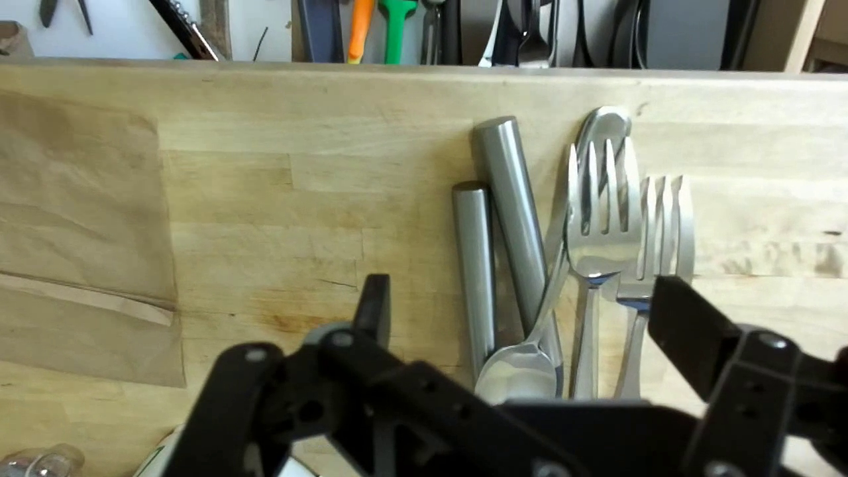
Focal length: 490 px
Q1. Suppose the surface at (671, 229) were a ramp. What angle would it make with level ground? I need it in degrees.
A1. 20

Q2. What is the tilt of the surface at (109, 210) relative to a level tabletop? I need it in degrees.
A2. 0

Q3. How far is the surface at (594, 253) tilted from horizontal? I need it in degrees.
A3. 5

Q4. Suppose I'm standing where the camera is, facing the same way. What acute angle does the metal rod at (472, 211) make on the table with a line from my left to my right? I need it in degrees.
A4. 83

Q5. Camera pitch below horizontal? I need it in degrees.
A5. 61

